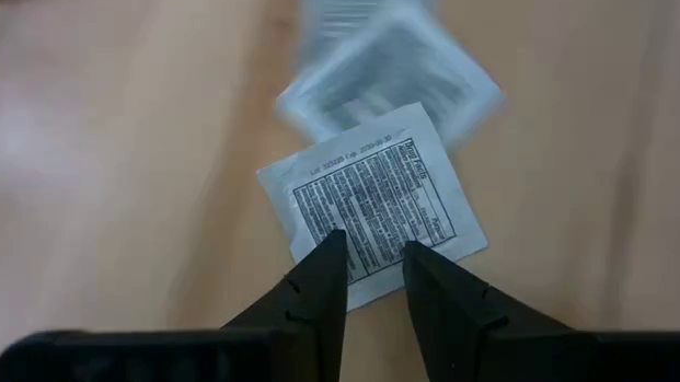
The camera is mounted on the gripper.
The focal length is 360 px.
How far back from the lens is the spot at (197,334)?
3.6cm.

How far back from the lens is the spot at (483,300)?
6.8cm.

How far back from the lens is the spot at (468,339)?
6.4cm.

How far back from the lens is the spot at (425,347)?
8.7cm.

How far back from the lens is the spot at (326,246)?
9.9cm.

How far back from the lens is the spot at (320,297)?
7.0cm.

